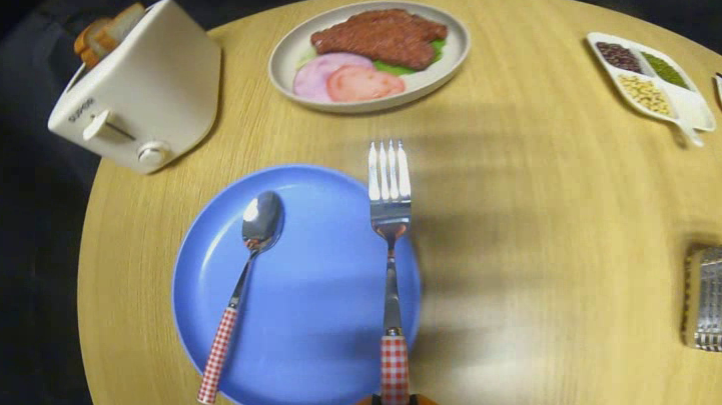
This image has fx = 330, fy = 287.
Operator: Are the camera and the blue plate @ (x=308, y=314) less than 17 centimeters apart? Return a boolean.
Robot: false
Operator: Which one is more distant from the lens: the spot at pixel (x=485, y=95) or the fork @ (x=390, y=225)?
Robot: the spot at pixel (x=485, y=95)
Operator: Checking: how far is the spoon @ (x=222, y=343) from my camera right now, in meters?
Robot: 0.206 meters
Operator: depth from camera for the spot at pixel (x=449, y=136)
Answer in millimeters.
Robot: 270 millimeters
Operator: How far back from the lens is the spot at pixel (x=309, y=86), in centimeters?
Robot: 30.1 centimeters
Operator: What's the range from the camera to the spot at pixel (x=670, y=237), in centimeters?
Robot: 19.4 centimeters
